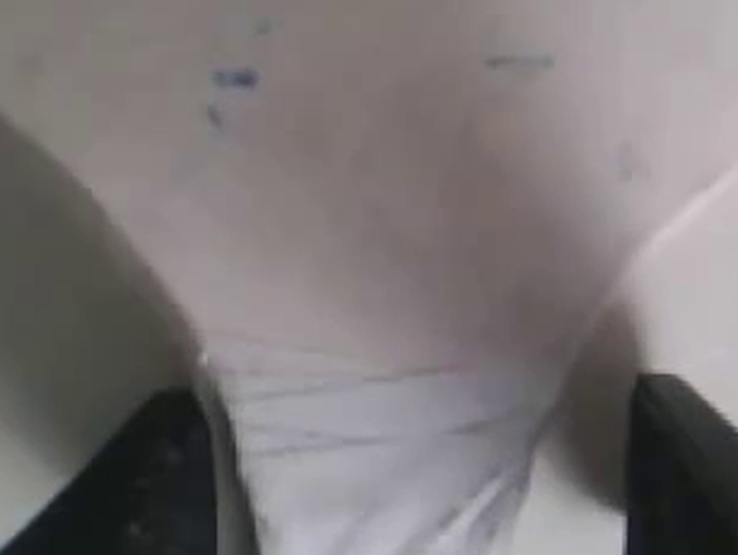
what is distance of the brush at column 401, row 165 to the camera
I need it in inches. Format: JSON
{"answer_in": 4.4}
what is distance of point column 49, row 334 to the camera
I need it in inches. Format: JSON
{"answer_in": 4.9}
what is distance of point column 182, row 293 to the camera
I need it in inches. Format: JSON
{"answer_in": 4.5}
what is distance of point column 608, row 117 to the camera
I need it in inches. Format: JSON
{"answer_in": 4.4}
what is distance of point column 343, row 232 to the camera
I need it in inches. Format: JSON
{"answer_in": 4.5}
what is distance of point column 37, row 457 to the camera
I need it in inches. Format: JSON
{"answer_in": 5.1}
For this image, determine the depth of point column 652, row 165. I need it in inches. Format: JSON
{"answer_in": 4.6}
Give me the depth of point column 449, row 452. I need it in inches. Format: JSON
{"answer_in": 4.7}
